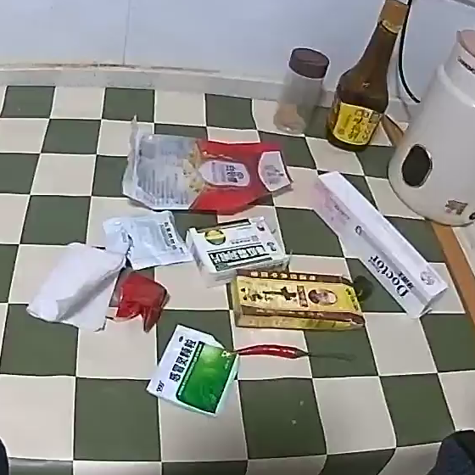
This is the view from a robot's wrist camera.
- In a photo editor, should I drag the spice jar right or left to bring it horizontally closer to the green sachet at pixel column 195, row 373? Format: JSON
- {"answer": "left"}
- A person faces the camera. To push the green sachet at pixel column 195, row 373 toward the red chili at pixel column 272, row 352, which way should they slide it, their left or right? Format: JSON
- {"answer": "left"}
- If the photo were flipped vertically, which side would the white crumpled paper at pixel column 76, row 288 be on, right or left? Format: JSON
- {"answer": "left"}
